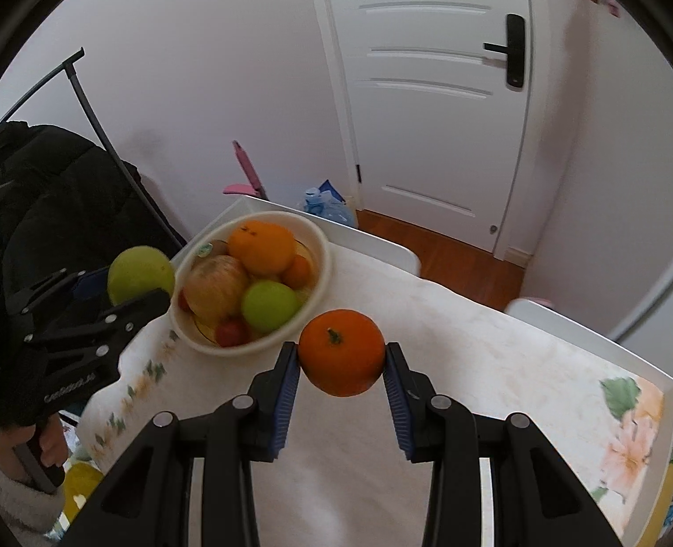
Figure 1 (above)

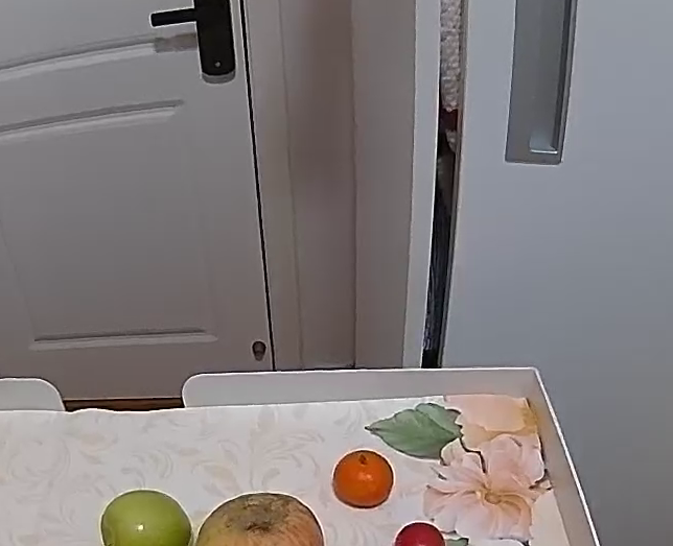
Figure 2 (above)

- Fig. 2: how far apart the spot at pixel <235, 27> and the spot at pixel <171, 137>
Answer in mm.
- 258 mm
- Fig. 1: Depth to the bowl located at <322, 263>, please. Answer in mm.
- 274 mm
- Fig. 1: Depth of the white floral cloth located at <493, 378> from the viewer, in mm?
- 198 mm
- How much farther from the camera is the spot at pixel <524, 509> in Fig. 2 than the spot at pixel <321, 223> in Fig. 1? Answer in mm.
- 81 mm
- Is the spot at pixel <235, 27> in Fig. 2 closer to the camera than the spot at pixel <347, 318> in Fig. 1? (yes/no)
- No
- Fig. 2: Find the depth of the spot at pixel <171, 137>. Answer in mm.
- 1243 mm
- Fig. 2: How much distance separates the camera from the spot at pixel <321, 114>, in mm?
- 1235 mm
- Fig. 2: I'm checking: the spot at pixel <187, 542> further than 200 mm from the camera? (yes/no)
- Yes
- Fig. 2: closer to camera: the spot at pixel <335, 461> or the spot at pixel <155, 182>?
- The spot at pixel <335, 461>
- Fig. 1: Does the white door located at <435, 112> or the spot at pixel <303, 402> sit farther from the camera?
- The white door located at <435, 112>
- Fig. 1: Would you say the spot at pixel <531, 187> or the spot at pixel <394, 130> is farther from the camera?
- The spot at pixel <394, 130>
